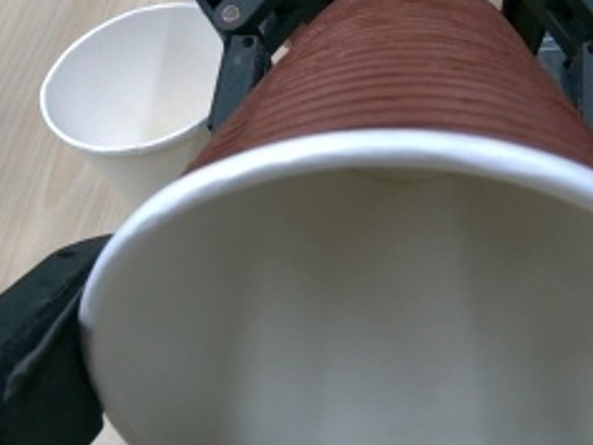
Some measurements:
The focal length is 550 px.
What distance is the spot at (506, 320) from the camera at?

8.6 centimeters

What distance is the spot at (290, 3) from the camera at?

14.5 centimeters

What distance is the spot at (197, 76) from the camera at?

22.7 centimeters

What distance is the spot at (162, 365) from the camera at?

7.4 centimeters

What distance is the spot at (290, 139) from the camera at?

4.5 centimeters

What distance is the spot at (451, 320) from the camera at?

9.2 centimeters

